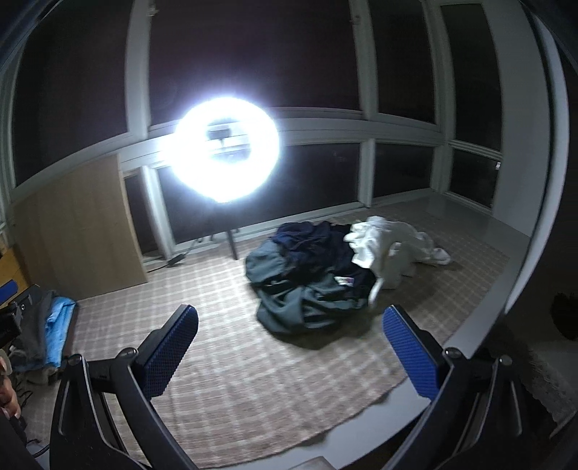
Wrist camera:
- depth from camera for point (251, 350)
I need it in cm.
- Approximately 41.2 cm.
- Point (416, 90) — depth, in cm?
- Approximately 96.0 cm.
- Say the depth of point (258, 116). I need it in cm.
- Approximately 61.5 cm.
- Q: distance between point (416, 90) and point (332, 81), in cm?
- Approximately 66.7 cm.
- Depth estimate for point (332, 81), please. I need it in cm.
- Approximately 75.2 cm.
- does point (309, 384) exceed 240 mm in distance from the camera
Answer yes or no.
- Yes.
